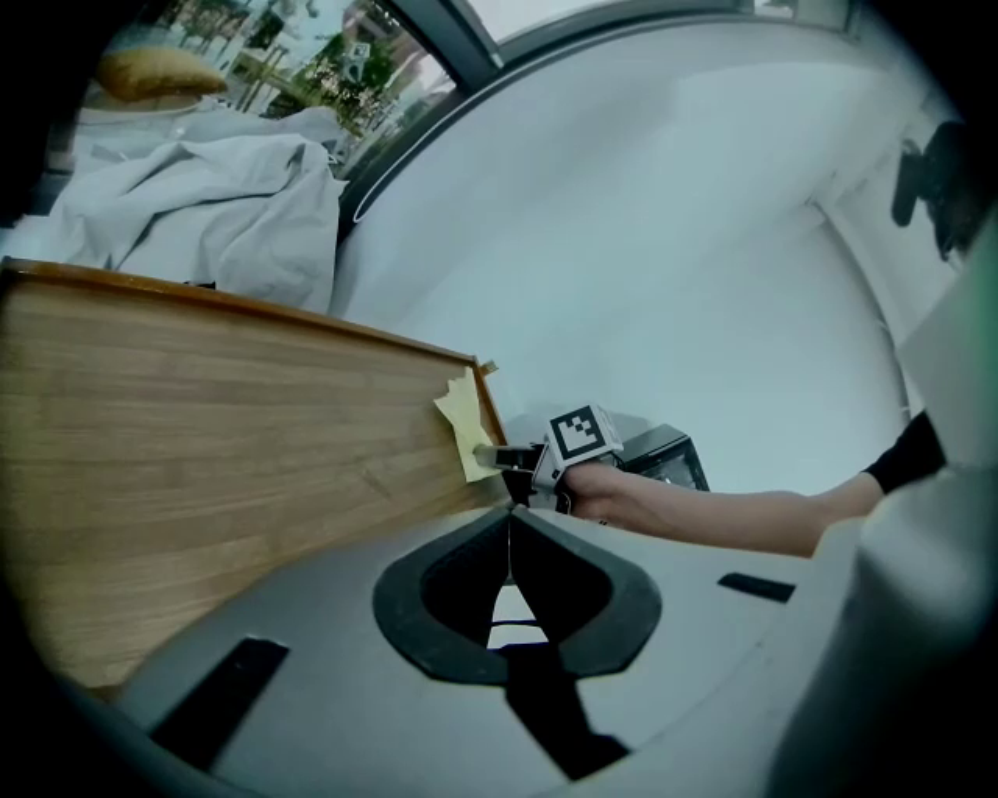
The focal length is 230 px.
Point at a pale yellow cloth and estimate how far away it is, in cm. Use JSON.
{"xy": [459, 406], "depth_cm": 36.0}
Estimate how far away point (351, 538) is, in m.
0.165
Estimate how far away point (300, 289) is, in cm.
28.5
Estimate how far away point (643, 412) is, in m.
1.083
